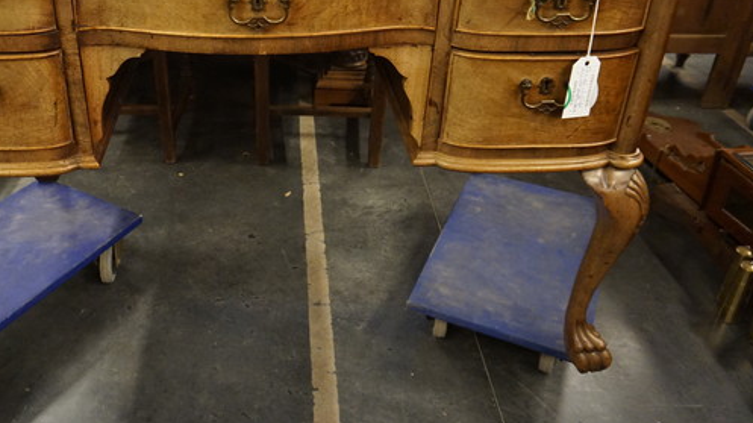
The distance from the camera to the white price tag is 132 cm.
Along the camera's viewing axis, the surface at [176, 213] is 225 cm out.
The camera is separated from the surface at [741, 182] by 194 cm.
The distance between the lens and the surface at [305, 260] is 206 cm.
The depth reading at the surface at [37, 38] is 130 cm.
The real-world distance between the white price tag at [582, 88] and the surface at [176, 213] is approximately 121 cm.
